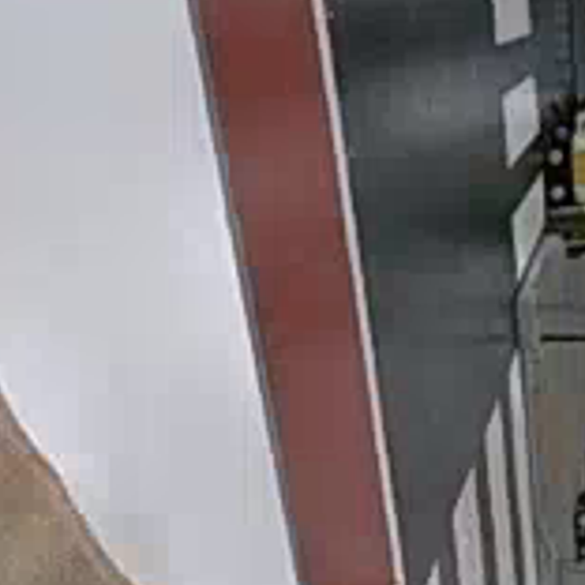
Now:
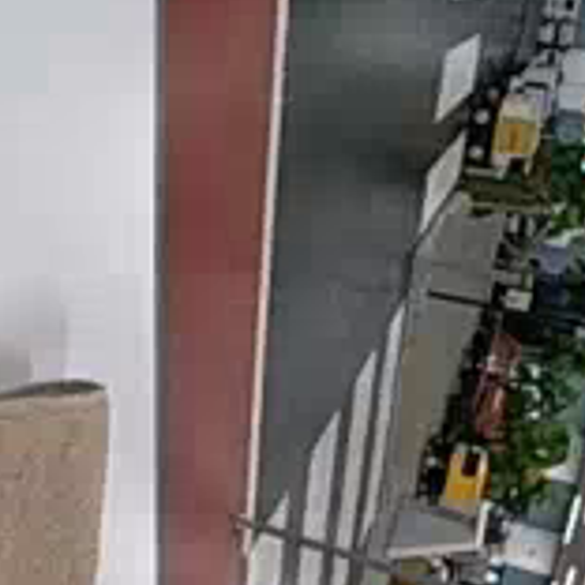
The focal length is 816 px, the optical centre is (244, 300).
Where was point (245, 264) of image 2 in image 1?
[343, 324]
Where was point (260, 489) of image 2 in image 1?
[407, 567]
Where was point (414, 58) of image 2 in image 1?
[471, 108]
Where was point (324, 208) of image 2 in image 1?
[412, 260]
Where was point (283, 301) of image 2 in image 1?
[389, 359]
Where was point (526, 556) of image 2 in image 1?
out of view
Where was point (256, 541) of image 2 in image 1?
out of view
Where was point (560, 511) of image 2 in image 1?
out of view
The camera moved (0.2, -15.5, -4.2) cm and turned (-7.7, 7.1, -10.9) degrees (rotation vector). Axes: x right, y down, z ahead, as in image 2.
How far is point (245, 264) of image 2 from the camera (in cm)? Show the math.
In image 1: (343, 324)
Lens distortion: small
With the camera's turn undone = (343, 324) rotated by (7.7, -7.1, 10.9) degrees = (246, 223)
Parallax in y = 223 - 264 = -41 px
Pixels from centre = 223 - 300 = -77 px
Depth = (focal length * move down - pixels from centre * move ahead) / parallax = (816 * (-15.5) - (-77) * (-4.2)) / (-41) = (-12648 - 323.4) / (-41) = -12971.4 / (-41) = 316.4 cm
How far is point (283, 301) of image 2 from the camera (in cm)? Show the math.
In image 1: (389, 359)
Lens distortion: small
With the camera's turn undone = (389, 359) rotated by (7.7, -7.1, 10.9) degrees = (283, 266)
Parallax in y = 266 - 301 = -35 px
Pixels from centre = 266 - 300 = -34 px
Depth = (focal length * move down - pixels from centre * move ahead) / parallax = (816 * (-15.5) - (-34) * (-4.2)) / (-35) = (-12648 - 142.8) / (-35) = -12790.8 / (-35) = 365.5 cm
